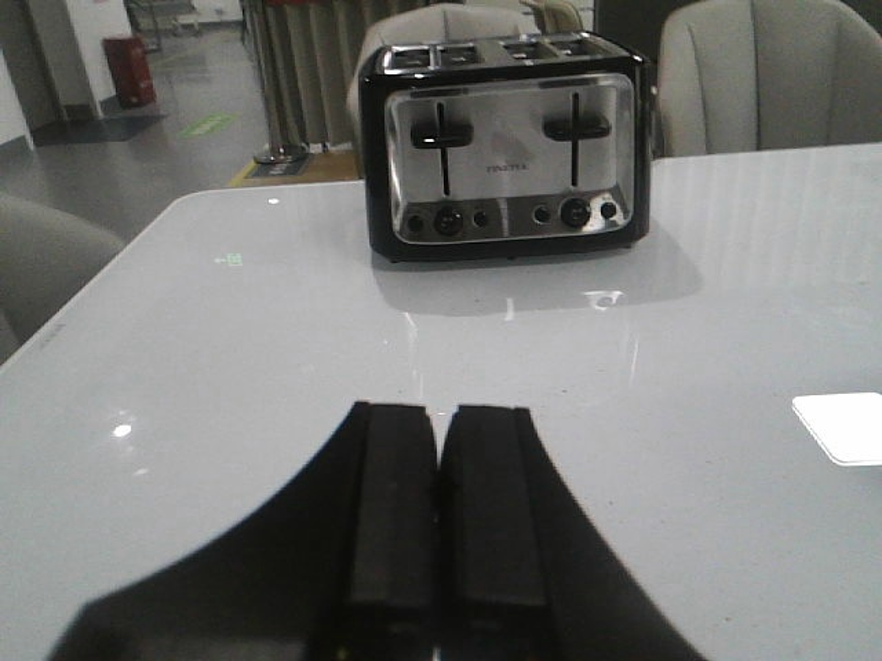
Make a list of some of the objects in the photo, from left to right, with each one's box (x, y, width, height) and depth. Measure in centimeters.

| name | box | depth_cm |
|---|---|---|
| beige chair | [0, 193, 124, 171] | 69.5 |
| beige chair | [347, 3, 192, 139] | 147.0 |
| silver black toaster | [360, 33, 290, 227] | 59.0 |
| beige chair | [659, 0, 223, 156] | 131.0 |

